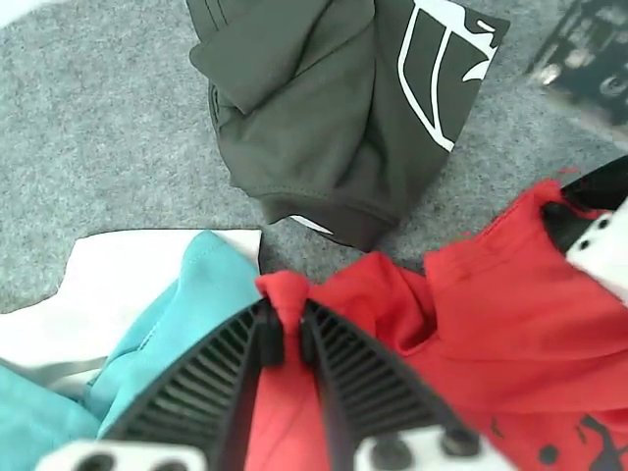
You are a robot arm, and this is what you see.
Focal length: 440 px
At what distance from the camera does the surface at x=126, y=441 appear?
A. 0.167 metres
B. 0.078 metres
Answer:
B.
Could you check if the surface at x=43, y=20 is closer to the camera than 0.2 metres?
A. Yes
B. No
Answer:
B.
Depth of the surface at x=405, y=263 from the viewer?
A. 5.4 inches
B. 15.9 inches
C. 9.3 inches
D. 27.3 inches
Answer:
C.
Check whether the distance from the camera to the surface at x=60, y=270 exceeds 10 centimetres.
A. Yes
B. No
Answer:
A.
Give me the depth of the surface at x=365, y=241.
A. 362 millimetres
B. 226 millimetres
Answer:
B.
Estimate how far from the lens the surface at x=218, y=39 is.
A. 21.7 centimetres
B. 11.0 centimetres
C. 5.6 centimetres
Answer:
A.
